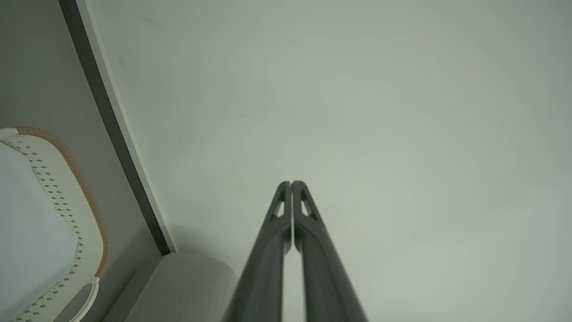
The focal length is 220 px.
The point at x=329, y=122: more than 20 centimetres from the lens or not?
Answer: Yes.
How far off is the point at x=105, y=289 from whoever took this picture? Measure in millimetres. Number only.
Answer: 562
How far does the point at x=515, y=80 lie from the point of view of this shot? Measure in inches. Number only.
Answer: 19.2
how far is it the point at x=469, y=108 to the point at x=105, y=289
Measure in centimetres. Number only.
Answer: 106.2
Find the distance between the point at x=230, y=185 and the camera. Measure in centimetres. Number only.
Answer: 66.4
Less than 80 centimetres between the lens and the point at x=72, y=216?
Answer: Yes.
